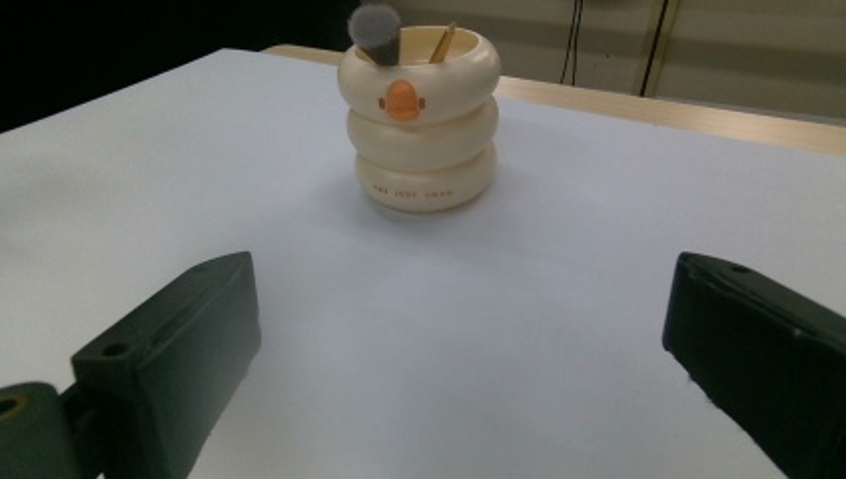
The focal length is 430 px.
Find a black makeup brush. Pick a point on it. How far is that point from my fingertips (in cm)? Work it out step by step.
Where the fingertips would meet: at (456, 263), depth ≈ 11.2 cm
Black makeup brush: at (374, 20), depth ≈ 21.9 cm
Ahead = object depth - fingertip depth = 21.9 - 11.2 = 10.7 cm
Right of the fingertips ≈ -3.3 cm
Down from the fingertips ≈ -11.7 cm
Straight-line distance = √(ahead² + right² + down²) = √(10.7² + (-3.3)² + (-11.7)²) = 16.2 cm
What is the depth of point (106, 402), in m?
0.058
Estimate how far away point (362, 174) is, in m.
0.298
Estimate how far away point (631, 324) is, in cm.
21.4
